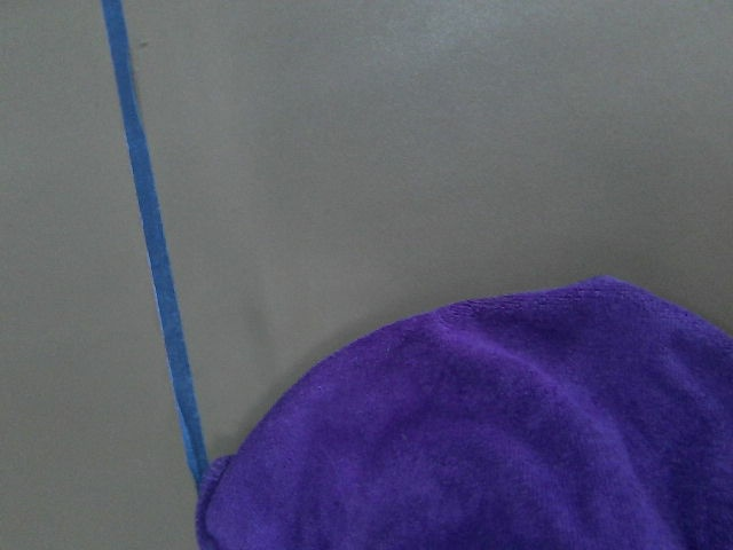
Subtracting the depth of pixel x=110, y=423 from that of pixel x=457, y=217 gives -33 millimeters.
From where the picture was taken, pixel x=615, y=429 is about 185 millimeters away.
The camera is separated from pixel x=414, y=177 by 210 millimeters.
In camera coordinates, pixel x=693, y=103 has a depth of 190 millimeters.
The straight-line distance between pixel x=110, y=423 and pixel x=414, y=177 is 175 millimeters.
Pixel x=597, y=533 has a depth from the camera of 176 millimeters.
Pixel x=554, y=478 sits 184 millimeters from the camera.
